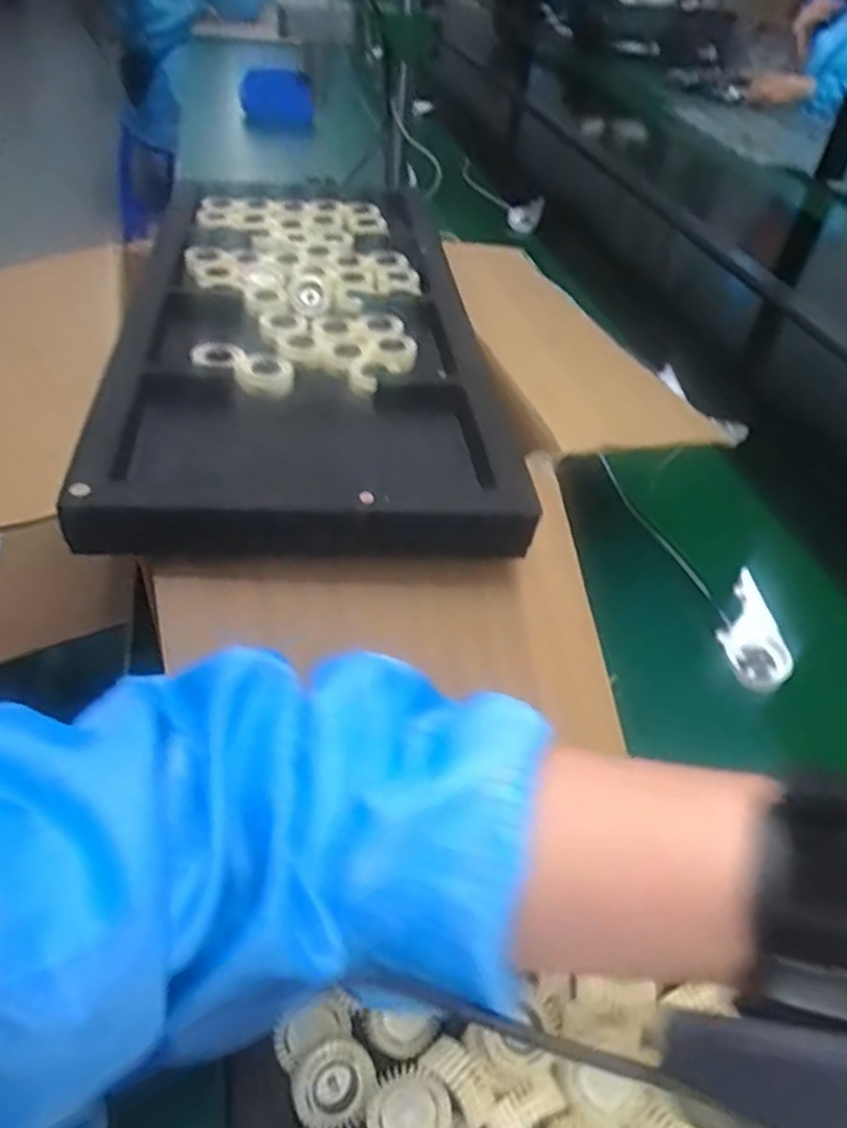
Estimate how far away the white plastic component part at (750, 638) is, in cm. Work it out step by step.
Edges: (737, 577), (789, 679)
True size ≈ 8.4 cm
Apparent size = √((789 - 737)² + (679 - 577)²) = 114 px
Focal length ≈ 770 px
Distance from the camera = focal length · true size / apparent size = 770 · 8.4 / 114 = 56.7 cm
